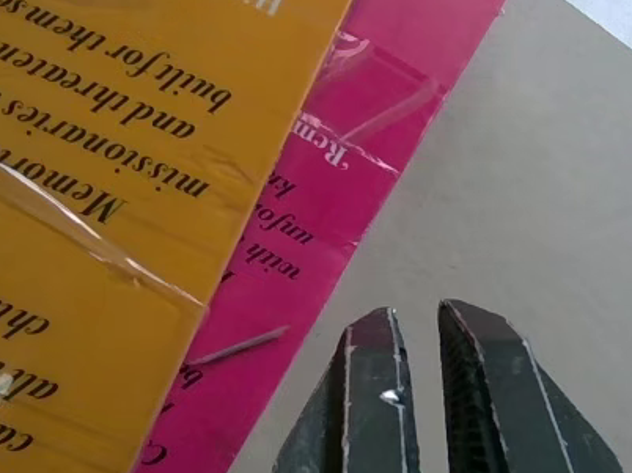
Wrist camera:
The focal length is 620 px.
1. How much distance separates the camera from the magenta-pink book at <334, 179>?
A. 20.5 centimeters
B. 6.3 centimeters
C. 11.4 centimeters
C
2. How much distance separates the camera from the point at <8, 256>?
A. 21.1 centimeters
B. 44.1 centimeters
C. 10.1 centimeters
C
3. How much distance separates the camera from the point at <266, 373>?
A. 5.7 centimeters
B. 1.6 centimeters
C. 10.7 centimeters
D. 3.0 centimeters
C
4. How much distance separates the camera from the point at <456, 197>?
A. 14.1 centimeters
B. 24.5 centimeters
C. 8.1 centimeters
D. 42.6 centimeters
A
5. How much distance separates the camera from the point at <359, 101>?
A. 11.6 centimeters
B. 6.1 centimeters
A
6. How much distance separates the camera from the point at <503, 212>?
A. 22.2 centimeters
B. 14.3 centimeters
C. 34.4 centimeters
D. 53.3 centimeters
B
